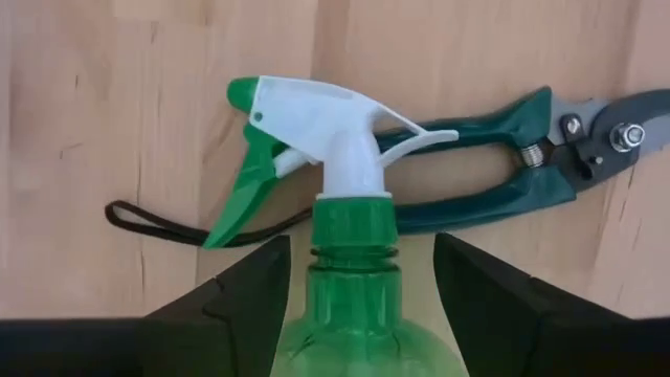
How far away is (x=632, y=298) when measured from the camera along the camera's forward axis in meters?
0.157

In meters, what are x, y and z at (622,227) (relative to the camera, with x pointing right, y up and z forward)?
(0.133, -0.017, 0.154)

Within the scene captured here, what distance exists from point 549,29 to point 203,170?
16.5 centimetres

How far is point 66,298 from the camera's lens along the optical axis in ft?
0.531

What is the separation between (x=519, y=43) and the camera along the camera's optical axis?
0.148 m

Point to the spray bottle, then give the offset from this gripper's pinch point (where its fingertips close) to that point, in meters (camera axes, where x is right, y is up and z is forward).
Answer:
[351,283], offset (-0.005, -0.010, -0.004)

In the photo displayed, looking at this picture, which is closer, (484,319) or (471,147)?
(484,319)

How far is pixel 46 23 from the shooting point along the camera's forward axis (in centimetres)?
15.1

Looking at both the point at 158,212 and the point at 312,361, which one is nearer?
the point at 312,361

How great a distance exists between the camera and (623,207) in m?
0.153

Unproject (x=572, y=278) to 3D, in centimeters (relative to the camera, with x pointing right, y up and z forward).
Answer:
(11.2, -4.1, 15.7)

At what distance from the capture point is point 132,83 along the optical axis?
0.152m

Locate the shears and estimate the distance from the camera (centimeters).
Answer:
(532, 193), 14.0 centimeters

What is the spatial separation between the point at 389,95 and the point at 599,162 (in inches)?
3.56

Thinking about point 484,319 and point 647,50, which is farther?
point 647,50

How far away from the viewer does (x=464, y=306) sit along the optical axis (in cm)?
8.7

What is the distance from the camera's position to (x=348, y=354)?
102 millimetres

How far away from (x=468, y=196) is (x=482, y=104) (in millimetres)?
42
